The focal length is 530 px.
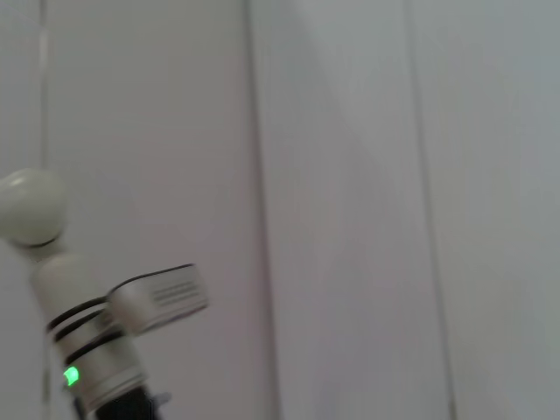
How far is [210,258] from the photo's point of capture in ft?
2.954

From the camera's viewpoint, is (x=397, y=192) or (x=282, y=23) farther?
(x=282, y=23)

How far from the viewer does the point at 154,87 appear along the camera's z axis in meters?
0.881

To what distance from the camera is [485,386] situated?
1.788 ft

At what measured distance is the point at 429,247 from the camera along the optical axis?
586 millimetres

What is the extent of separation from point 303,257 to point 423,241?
259 mm

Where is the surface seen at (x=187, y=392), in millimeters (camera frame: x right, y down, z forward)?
(-160, 294, 867)

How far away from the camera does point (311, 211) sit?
0.782 m

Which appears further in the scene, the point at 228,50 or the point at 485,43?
the point at 228,50

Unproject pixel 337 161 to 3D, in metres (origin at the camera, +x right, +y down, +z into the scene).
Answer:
(0.069, -0.068, 0.715)

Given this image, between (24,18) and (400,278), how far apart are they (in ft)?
2.229

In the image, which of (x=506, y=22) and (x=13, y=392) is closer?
(x=506, y=22)

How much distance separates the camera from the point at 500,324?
51.1cm

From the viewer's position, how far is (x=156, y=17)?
89.8 cm

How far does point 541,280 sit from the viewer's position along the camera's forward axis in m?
0.475

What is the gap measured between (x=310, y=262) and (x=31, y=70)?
0.512 meters

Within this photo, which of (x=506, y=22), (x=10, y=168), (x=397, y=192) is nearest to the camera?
(x=506, y=22)

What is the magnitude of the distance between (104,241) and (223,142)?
0.858 ft

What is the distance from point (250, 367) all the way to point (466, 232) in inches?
20.43

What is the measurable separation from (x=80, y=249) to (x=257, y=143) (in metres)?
0.344

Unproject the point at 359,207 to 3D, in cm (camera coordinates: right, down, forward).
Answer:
(9.5, -0.5, 68.3)

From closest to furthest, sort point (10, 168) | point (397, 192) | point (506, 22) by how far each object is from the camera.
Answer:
point (506, 22) → point (397, 192) → point (10, 168)

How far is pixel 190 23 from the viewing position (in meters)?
0.929
